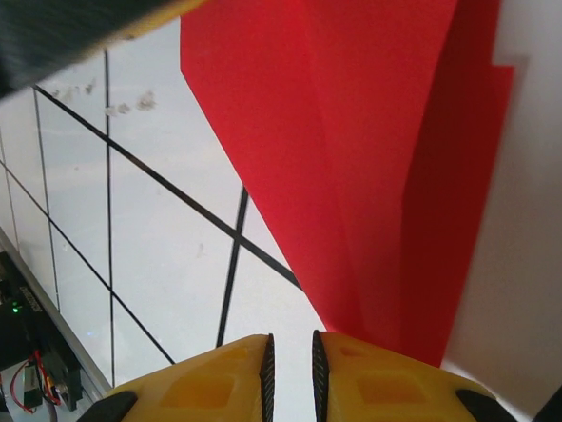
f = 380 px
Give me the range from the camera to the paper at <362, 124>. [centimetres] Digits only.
9.1

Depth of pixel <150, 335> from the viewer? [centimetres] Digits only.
21.2

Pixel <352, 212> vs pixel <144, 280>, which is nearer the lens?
pixel <352, 212>

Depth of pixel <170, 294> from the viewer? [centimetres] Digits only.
18.4

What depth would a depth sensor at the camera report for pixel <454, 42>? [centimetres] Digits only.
7.5

